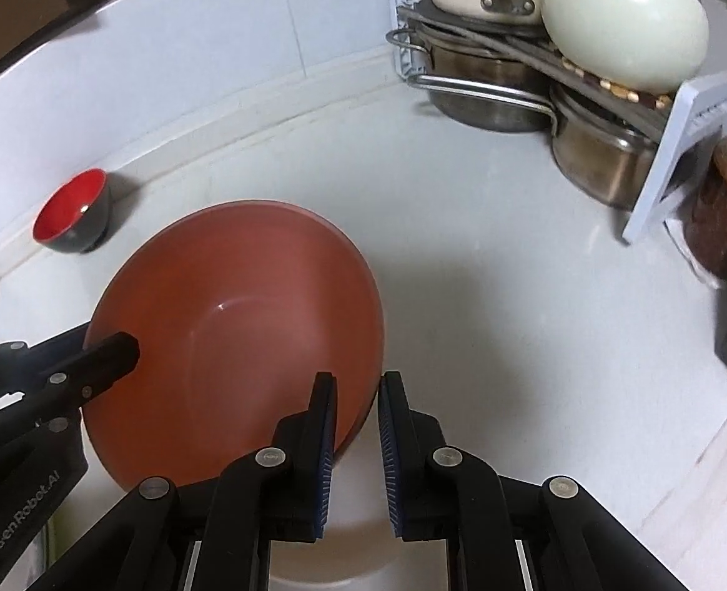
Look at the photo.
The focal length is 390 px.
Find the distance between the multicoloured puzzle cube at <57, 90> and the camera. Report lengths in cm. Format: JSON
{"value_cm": null}
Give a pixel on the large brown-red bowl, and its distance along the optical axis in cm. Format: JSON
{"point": [238, 325], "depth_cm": 18}
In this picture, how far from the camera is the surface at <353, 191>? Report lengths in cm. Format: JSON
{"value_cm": 37}
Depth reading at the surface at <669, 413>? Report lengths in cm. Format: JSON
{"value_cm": 21}
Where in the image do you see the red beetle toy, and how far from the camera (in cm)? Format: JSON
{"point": null, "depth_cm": null}
